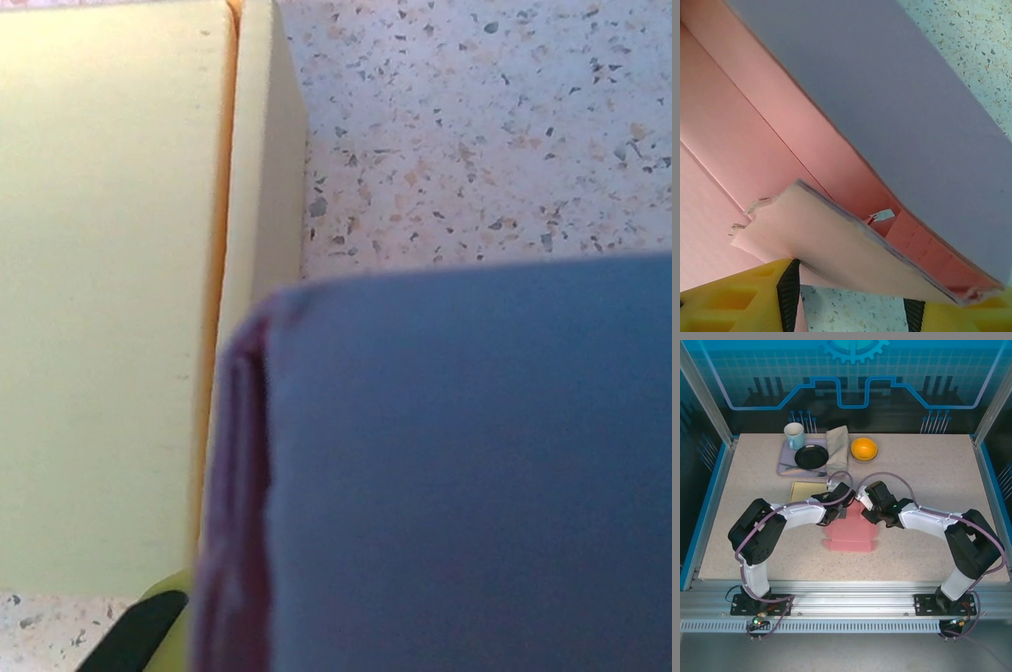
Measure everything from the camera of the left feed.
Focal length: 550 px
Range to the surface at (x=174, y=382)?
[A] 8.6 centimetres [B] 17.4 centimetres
A
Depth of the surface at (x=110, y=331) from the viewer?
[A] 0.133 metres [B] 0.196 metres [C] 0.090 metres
C
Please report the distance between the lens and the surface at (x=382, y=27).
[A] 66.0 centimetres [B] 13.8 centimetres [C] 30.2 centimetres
B
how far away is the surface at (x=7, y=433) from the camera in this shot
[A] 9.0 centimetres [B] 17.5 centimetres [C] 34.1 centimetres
A
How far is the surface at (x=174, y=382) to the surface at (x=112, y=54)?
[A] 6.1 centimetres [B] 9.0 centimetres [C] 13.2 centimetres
A
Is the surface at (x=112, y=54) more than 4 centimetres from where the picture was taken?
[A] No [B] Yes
B
